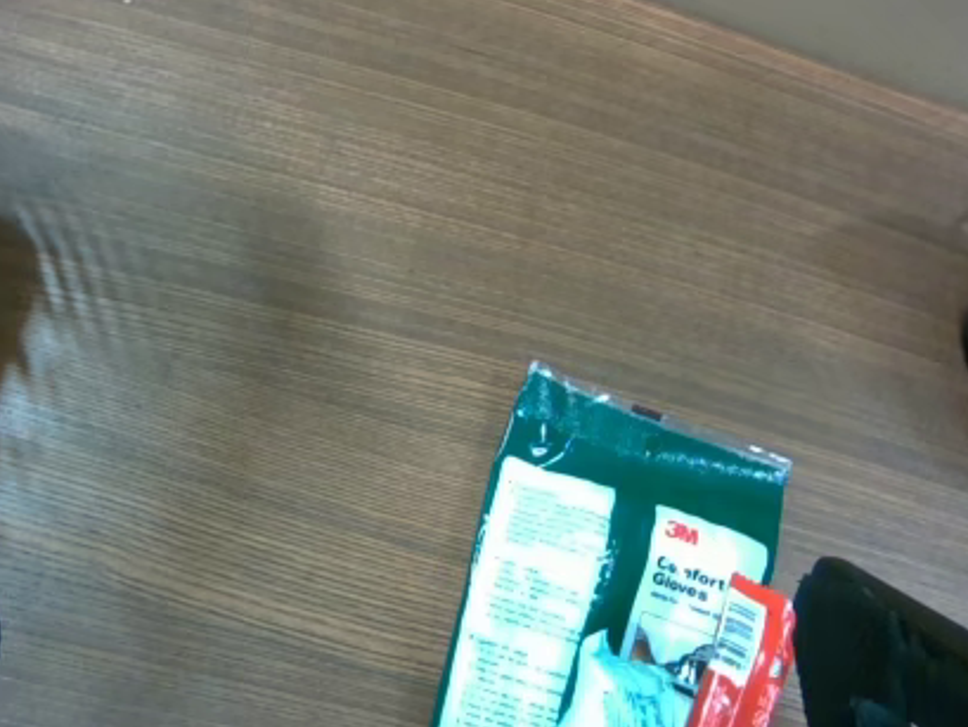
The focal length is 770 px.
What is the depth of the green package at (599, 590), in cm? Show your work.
Real span ≈ 10.8 cm
Opposite edges: (474, 559), (715, 619)
Span in pixels = √((715 − 474)² + (619 − 559)²) = 248 px
Distance from the camera = focal length × real span / span in pixels = 770 × 10.8 / 248 = 33.5 cm
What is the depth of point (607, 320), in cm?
38.3
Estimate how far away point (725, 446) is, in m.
0.365
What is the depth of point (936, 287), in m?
0.416
